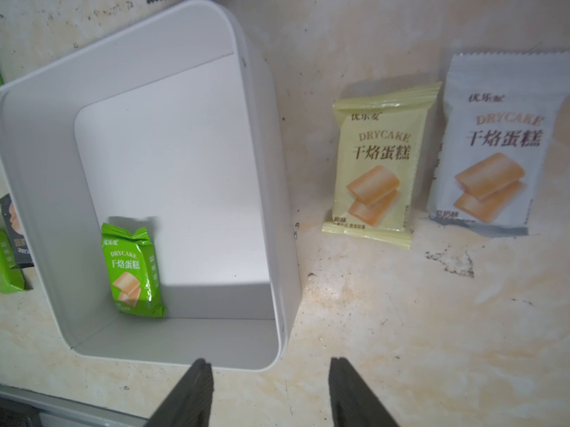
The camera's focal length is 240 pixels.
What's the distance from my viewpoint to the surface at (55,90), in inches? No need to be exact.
About 6 inches
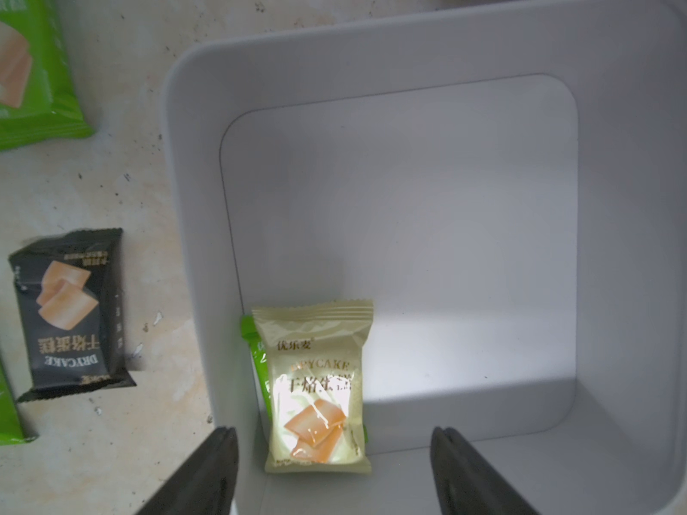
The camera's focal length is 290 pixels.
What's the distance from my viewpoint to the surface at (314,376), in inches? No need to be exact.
About 5 inches
